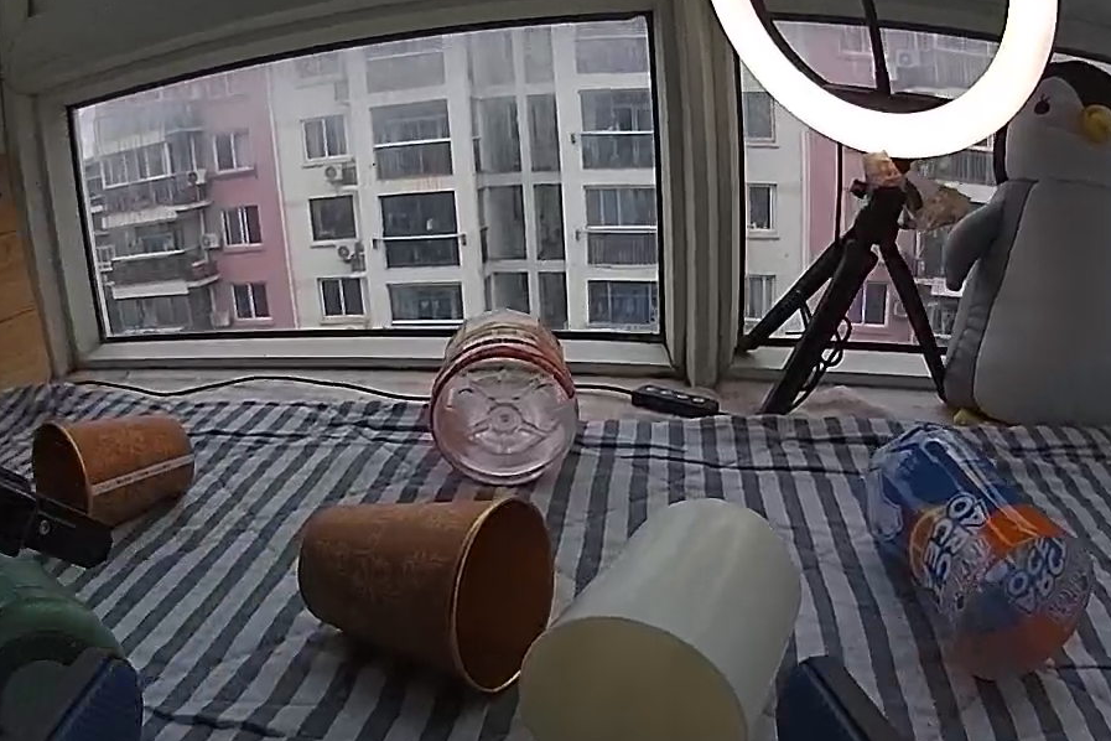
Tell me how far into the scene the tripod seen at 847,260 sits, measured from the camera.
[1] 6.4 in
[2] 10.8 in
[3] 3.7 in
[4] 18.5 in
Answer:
[4] 18.5 in
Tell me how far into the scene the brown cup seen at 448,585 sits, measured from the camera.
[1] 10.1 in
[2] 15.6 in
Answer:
[1] 10.1 in
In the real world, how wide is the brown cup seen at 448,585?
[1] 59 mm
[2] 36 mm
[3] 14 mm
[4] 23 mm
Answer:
[1] 59 mm
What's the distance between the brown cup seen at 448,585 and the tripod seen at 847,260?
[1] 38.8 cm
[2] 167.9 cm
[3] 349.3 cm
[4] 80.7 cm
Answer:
[1] 38.8 cm
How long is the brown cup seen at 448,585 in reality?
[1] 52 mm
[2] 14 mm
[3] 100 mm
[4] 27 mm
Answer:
[3] 100 mm
